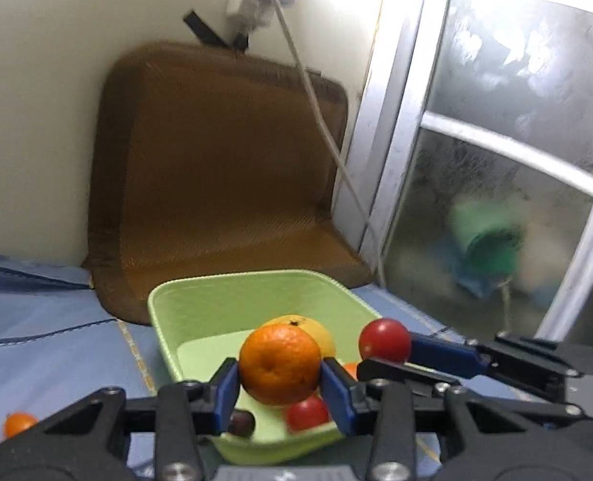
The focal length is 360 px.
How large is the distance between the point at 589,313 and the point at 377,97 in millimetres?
459

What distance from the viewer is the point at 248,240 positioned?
0.50 m

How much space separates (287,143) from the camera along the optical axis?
492mm

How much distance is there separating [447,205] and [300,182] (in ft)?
0.79

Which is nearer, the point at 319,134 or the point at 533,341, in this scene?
the point at 533,341

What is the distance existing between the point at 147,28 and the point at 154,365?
1.135 feet

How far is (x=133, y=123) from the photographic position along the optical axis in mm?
338

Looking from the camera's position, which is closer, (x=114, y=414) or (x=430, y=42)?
(x=114, y=414)

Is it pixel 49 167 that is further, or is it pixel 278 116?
pixel 278 116

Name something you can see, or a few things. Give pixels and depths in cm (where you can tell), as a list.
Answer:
- glass door (517, 169)
- orange mandarin (279, 364): 13.2 cm
- red tomato (308, 413)
- blue cloth (35, 337): 24.7 cm
- green basket (199, 304): 29.7 cm

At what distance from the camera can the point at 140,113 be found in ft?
1.11

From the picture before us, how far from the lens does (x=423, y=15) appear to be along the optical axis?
50.9cm

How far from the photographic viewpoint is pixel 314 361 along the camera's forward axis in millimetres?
137

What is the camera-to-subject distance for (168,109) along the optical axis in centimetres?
35.6

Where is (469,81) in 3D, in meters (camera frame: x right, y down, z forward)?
(0.274, -0.261, 0.485)

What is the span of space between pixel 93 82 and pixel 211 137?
0.16 m

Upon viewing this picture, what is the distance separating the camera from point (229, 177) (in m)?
0.45

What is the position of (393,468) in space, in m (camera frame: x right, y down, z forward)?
(0.019, 0.043, 0.056)
